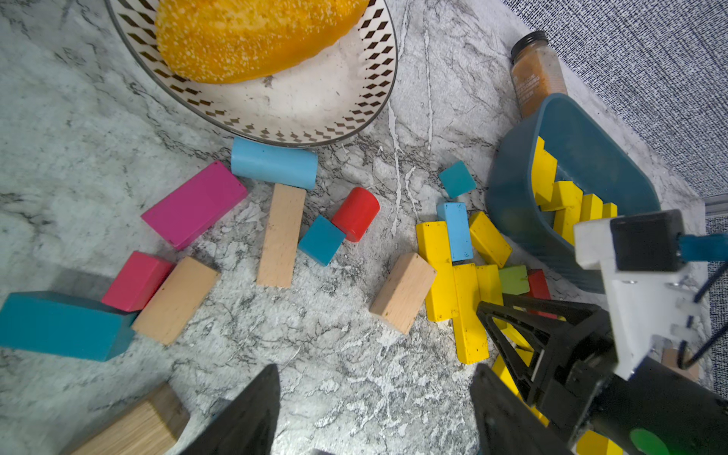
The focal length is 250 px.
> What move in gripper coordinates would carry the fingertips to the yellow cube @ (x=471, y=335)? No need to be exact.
97 millimeters right, 109 millimeters down, 117 millimeters forward
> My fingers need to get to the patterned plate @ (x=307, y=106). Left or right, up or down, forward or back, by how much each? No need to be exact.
57 millimeters left, 79 millimeters up, 183 millimeters forward
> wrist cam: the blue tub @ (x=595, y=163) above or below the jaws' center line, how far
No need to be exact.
11 millimeters up
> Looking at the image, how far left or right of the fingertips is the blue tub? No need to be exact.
300 millimeters right
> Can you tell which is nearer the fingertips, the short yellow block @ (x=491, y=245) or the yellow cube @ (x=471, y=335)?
the yellow cube
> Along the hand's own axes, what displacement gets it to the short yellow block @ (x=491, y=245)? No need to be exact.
130 millimeters right, 49 millimeters down, 178 millimeters forward
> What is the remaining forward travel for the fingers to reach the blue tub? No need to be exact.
281 millimeters
